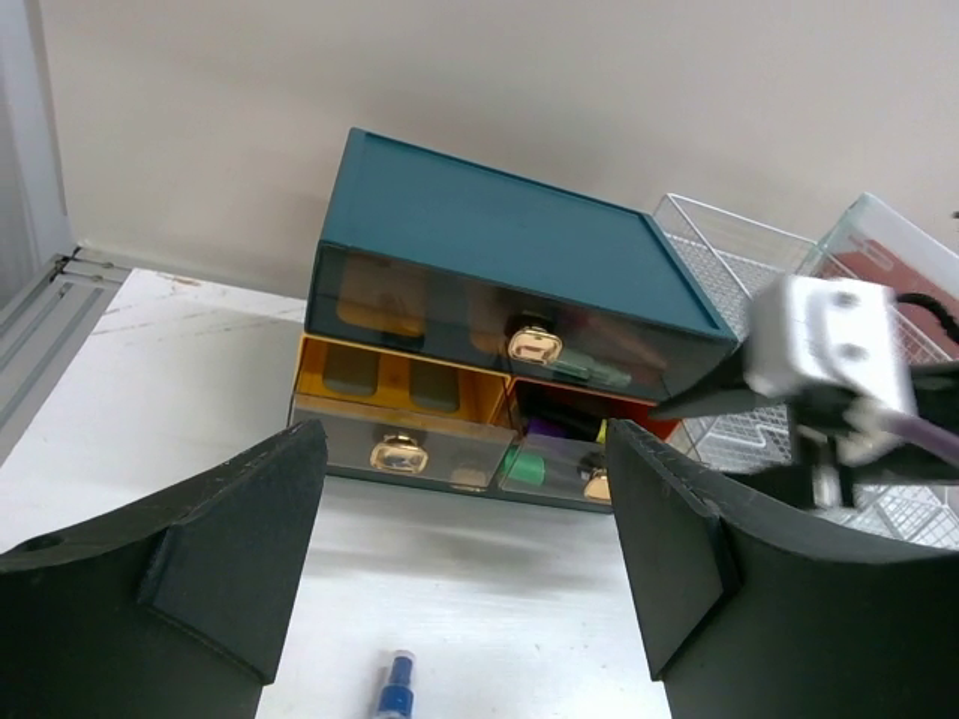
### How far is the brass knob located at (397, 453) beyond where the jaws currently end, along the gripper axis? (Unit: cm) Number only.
12.8

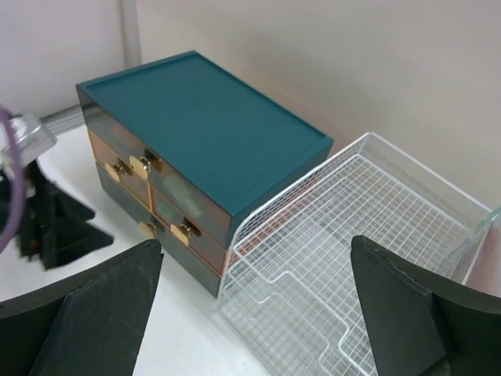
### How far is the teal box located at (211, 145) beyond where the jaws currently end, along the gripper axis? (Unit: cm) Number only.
26.9

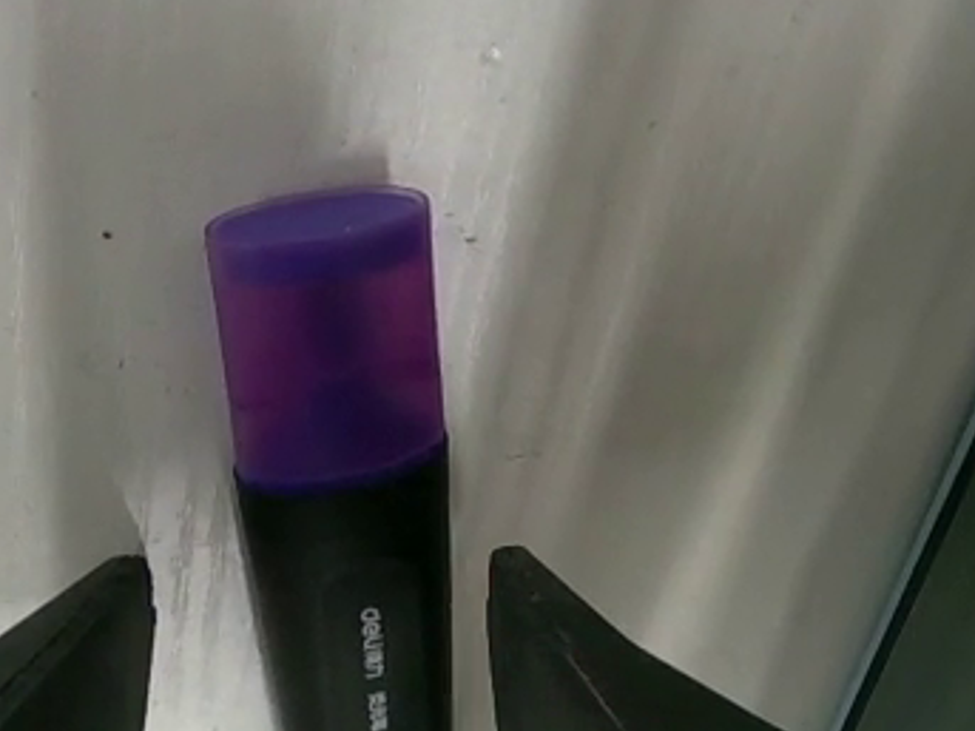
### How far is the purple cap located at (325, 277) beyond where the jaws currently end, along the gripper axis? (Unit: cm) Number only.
1.2

